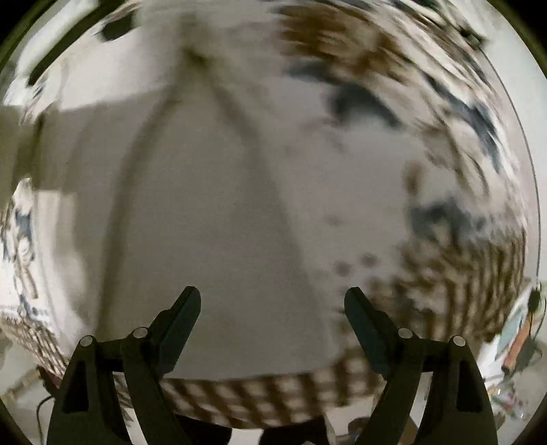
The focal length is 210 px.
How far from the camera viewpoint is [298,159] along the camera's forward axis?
13.7 cm

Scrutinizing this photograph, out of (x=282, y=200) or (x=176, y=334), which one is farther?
(x=282, y=200)

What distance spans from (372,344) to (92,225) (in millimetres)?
212

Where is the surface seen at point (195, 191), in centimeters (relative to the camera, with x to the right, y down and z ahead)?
(-5.1, -2.6, 13.8)

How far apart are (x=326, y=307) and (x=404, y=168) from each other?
0.387 feet

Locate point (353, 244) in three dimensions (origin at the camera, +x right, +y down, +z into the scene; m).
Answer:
(0.055, 0.011, 0.133)

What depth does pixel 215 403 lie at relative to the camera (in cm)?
12.9

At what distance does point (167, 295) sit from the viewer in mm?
134

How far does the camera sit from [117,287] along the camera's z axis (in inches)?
5.28

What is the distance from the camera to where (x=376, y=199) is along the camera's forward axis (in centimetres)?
13.4

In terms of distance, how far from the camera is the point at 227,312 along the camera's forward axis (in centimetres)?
13.1

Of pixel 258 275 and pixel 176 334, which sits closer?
pixel 176 334

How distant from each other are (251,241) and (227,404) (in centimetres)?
13.9

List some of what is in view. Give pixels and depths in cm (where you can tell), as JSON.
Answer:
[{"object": "table", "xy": [342, 411]}, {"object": "white garment", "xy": [219, 212], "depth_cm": 13.6}]

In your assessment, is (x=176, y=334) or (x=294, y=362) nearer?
(x=176, y=334)

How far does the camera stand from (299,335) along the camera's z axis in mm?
130

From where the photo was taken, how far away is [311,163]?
13.6 cm

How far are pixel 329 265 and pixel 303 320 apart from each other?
0.133 ft
